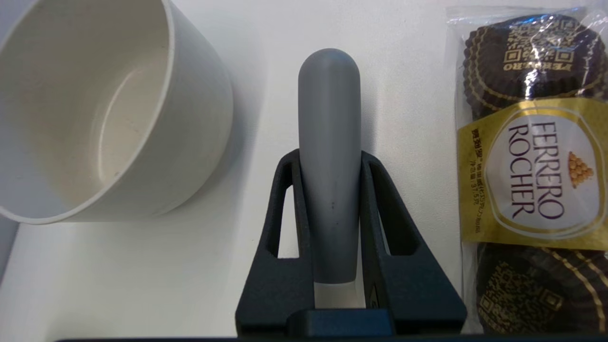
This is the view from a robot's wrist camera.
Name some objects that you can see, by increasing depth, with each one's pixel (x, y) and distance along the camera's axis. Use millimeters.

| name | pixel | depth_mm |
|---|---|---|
| Ferrero Rocher chocolate pack | [533, 155] | 89 |
| white cup | [110, 110] | 193 |

